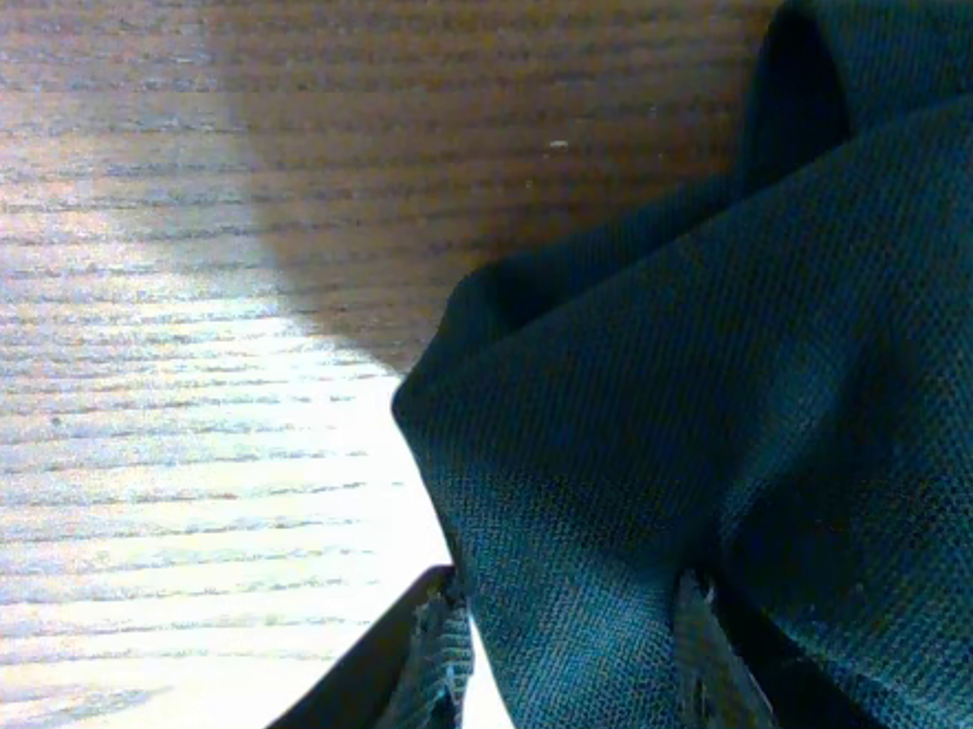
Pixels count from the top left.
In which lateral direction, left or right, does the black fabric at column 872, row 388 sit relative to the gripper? Right
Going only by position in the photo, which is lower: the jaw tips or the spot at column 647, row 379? The jaw tips
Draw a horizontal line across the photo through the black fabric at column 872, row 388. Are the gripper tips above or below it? Below
